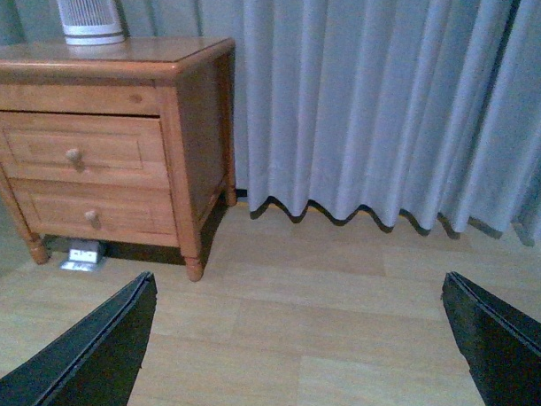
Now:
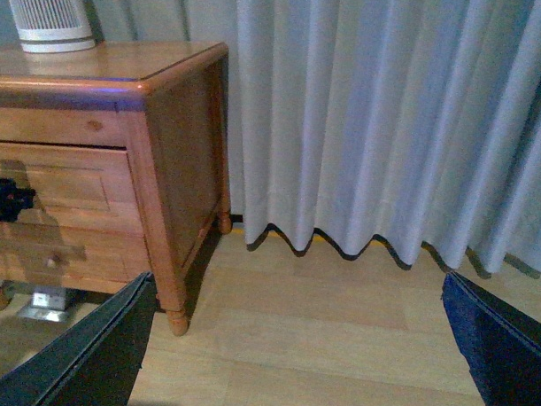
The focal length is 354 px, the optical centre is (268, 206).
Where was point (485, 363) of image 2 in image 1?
on the gripper
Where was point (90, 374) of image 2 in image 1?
on the gripper
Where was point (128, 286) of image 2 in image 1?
on the gripper
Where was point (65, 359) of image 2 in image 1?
on the gripper
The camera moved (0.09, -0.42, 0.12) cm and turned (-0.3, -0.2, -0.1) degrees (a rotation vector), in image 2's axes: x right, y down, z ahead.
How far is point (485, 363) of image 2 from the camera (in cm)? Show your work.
Match in image 1: it moves with the camera, so can't triangulate
Estimated depth ≈ 8.4 cm
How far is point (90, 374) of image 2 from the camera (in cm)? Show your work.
Match in image 1: it moves with the camera, so can't triangulate
Estimated depth ≈ 7.1 cm
